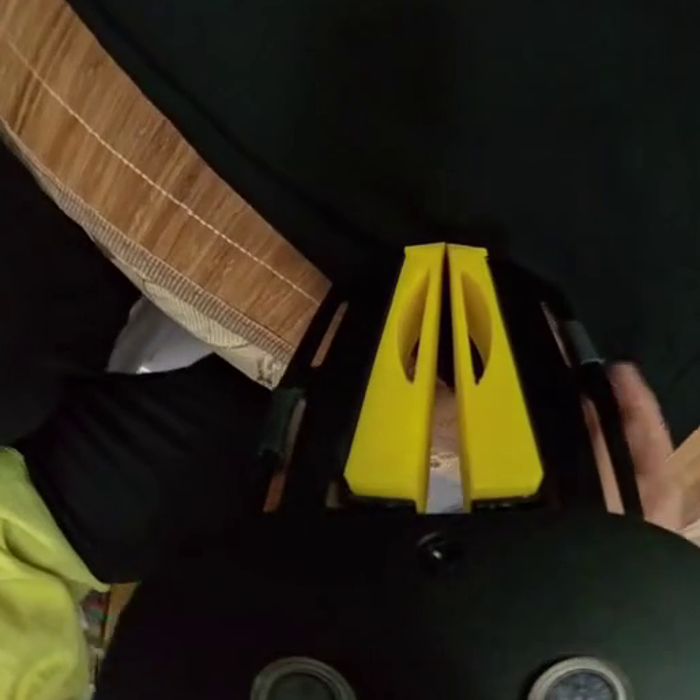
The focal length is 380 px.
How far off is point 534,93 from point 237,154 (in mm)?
150

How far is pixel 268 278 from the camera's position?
24.2cm

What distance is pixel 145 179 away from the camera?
0.655ft

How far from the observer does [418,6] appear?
118 millimetres

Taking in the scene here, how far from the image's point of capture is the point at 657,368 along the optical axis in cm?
25.5

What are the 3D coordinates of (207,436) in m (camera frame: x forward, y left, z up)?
(0.417, 0.158, -0.097)

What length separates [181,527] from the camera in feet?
1.26

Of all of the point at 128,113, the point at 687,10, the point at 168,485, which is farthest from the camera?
the point at 168,485

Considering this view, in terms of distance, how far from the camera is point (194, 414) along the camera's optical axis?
1.406 feet

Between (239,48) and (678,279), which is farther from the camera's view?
(678,279)

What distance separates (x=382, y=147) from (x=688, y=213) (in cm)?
19.9

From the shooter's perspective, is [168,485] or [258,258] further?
[168,485]

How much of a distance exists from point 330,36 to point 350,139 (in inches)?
1.95

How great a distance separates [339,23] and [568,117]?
0.395 ft

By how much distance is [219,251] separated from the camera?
0.23 meters

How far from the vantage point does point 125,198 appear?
0.21 metres

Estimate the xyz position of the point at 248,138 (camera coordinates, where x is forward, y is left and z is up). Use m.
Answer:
(0.166, 0.054, 0.098)

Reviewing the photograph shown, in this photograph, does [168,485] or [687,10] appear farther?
[168,485]

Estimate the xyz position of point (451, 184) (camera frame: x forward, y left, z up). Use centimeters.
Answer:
(17.5, -4.9, 8.3)

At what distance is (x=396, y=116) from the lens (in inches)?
6.08

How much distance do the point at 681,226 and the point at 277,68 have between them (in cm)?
25.6

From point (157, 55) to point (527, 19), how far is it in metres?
0.18

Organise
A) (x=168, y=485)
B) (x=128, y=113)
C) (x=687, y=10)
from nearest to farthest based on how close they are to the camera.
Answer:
(x=687, y=10), (x=128, y=113), (x=168, y=485)
